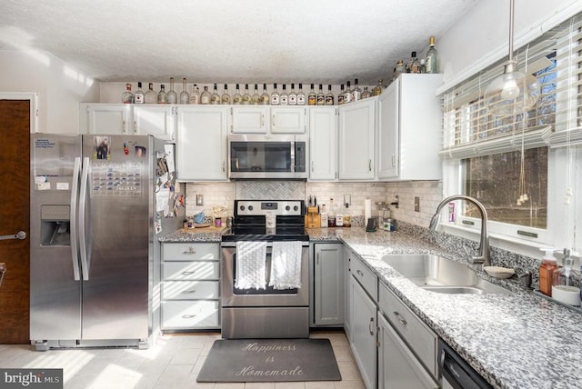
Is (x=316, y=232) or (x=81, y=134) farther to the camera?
(x=316, y=232)

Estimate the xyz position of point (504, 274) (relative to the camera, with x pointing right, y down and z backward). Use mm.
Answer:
(1037, 391, -1448)

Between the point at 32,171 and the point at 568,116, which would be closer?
the point at 568,116

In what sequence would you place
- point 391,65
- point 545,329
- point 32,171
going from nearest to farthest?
1. point 545,329
2. point 32,171
3. point 391,65

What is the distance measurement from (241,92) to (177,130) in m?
0.83

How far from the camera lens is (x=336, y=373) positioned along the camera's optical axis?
85.4 inches

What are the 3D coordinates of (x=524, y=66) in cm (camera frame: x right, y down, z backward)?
(115, -63, -147)

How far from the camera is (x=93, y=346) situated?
2.49 meters

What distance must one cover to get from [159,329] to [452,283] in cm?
242

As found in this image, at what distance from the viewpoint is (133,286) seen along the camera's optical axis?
96.4 inches

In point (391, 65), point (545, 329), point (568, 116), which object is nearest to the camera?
point (545, 329)

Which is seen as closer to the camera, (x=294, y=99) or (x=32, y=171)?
(x=32, y=171)

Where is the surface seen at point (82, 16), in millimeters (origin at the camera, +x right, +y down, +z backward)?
(-1412, -1203, -2016)

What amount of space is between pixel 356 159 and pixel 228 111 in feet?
4.51

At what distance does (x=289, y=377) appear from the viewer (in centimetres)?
213

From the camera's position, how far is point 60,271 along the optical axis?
2.41m

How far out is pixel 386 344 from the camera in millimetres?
1537

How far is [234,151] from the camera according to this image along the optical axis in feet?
9.55

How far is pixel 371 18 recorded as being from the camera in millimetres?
2018

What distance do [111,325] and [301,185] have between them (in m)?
2.16

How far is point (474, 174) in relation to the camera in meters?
2.01

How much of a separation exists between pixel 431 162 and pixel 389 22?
3.41 ft

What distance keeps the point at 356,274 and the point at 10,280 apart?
9.50ft
